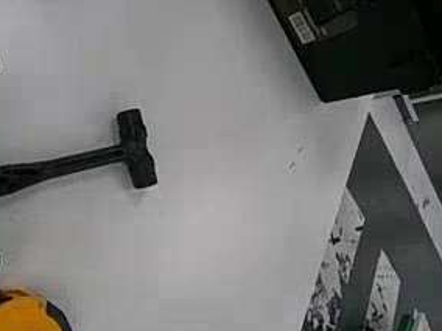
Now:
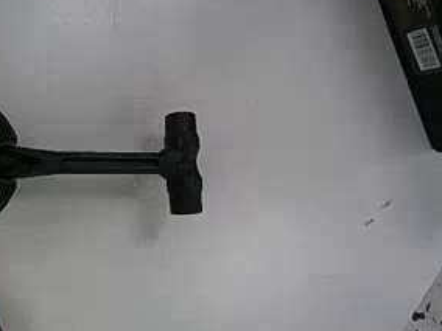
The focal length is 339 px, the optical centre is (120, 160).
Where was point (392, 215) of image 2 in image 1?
[305, 157]
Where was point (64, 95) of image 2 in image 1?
[54, 109]
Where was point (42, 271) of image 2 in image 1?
[69, 255]
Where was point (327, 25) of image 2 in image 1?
[233, 18]
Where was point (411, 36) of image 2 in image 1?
[291, 18]
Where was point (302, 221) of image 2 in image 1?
[246, 174]
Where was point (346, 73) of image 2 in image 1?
[253, 54]
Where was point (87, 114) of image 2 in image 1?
[75, 121]
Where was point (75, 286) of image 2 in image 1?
[96, 262]
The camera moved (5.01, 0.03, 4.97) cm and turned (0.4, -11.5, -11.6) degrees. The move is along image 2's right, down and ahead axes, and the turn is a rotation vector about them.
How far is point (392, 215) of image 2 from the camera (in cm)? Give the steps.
In image 1: (305, 157)
Lens distortion: small
Without the rotation = (305, 157) rotated by (-0.4, 11.5, 11.6) degrees = (401, 209)
Parallax in x = 401 - 392 = 9 px, too small to triangulate
Estimated depth ~ 38.8 cm
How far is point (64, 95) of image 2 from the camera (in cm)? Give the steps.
In image 1: (54, 109)
Lens distortion: small
Without the rotation = (54, 109) rotated by (-0.4, 11.5, 11.6) degrees = (134, 107)
Parallax in x = 134 - 64 = 70 px
Pixels from centre = 134 - 120 = 14 px
Depth = (focal length * move right - pixels from centre * move ahead) / parallax = (339 * 5.01 - 14 * 4.97) / 70 = (1698.39 - 69.58) / 70 = 1628.81 / 70 = 23.3 cm
